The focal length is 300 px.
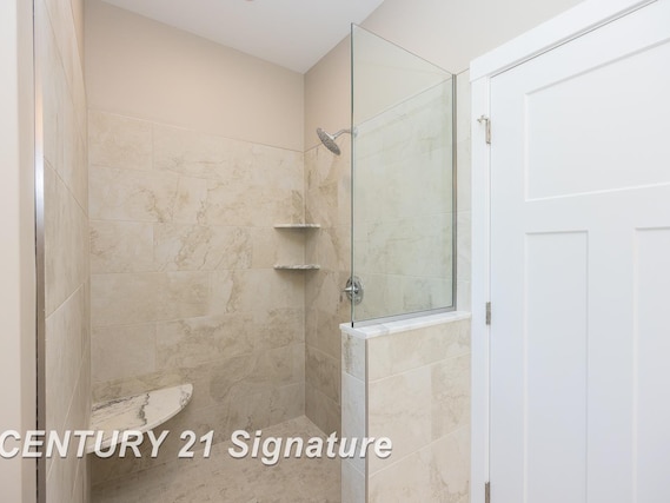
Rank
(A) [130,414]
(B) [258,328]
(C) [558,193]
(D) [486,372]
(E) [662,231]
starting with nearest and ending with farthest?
1. (E) [662,231]
2. (C) [558,193]
3. (D) [486,372]
4. (A) [130,414]
5. (B) [258,328]

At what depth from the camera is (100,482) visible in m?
1.61

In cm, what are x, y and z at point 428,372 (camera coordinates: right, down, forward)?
(35, 46, 114)

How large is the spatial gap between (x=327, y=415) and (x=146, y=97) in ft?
7.67

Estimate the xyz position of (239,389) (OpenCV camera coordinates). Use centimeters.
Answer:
(-67, 96, 205)

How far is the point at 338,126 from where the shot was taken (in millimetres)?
2015

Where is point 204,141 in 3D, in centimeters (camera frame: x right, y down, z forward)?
(-85, -71, 192)

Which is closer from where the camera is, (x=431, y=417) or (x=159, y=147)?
(x=431, y=417)

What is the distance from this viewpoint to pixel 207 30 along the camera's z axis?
186 cm

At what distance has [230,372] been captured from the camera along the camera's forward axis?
79.4 inches

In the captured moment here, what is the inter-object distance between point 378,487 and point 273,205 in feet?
5.74

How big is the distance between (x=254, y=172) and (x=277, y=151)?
26 cm

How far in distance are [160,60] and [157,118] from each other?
355 mm

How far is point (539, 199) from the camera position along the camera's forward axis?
3.55ft

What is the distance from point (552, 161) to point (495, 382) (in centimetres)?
86

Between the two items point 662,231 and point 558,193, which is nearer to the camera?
point 662,231

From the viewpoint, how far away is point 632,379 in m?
0.90

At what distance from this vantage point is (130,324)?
1.68m

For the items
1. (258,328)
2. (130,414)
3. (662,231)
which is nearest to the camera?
(662,231)

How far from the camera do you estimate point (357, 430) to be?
0.98 metres

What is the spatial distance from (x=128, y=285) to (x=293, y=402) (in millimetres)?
1423

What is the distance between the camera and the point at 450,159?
4.53 ft
